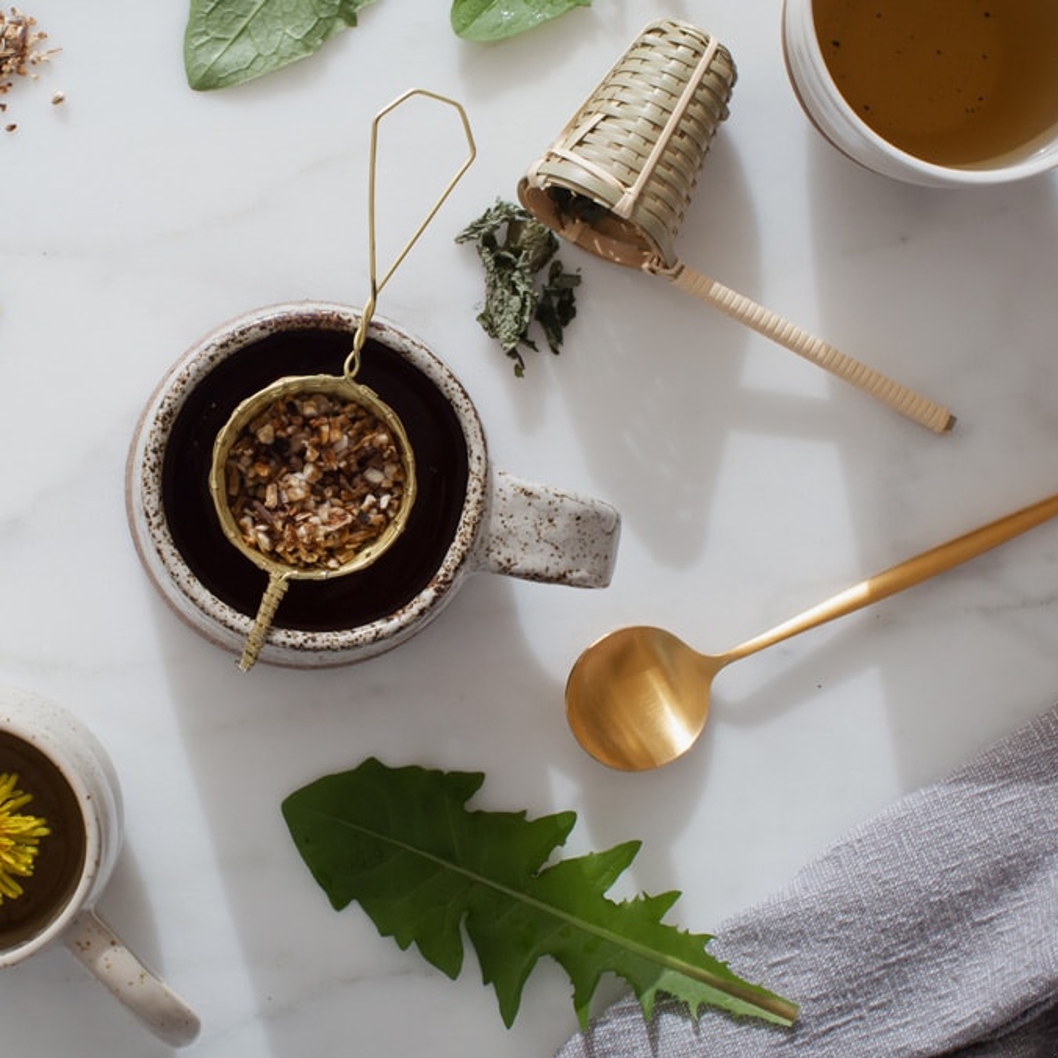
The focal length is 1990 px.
<question>distance camera the small white ceramic mug at (435, 520)</question>
<answer>Depth: 50.9 cm.</answer>
<question>In this picture, how far from the camera is the gold tea strainer at (320, 426)?</question>
<answer>It's about 50.5 cm away.</answer>
<question>Guess how far the chopped dandelion root in strainer at (313, 481) is from the lens.</question>
<answer>Maybe 50.6 cm.</answer>
<question>quick q: point (254, 431) under 20 cm from the cam? (yes/no)</question>
<answer>no</answer>
<question>For this image, determine the depth of the woven bamboo basket at (654, 188).</question>
<answer>The camera is 50.5 cm from the woven bamboo basket at (654, 188).</answer>
<question>Is the gap between the camera and point (337, 43) smaller than 70 cm? (yes/no)</question>
<answer>yes</answer>
<question>Distance of point (1010, 629) from the lens?</question>
<answer>55.6 cm or so.</answer>
